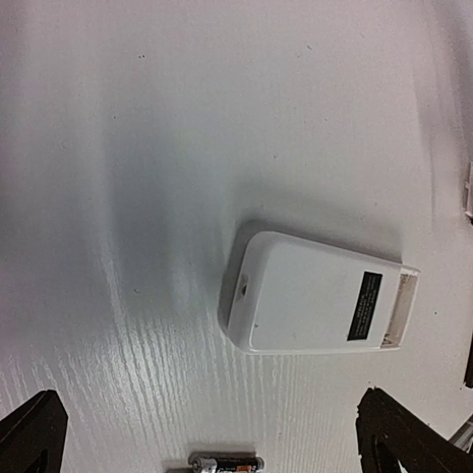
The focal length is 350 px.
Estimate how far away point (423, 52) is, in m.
0.204
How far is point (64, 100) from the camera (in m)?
0.114
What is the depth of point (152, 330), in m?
0.139
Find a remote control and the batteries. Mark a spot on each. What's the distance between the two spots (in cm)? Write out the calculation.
Remote control: at (316, 295), depth ~ 15.2 cm
Batteries: at (218, 468), depth ~ 15.4 cm
Gap in the image plane ~ 10.4 cm
Depth gap = 15.4 - 15.2 = 0.2 cm
Total distance = sqrt(gap in the image plane**2 + depth gap**2) = sqrt(10.4**2 + 0.2**2) = 10.4 cm
